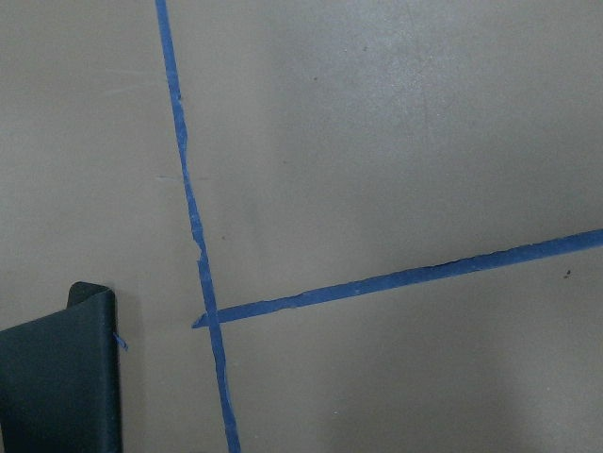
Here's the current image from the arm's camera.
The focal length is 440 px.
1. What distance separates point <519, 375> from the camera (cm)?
27.5
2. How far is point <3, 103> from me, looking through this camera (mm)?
416
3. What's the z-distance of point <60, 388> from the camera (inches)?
14.1
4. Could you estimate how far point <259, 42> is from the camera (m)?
0.344
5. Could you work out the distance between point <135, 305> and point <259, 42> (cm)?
23.4
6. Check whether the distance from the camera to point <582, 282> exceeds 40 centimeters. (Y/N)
N.
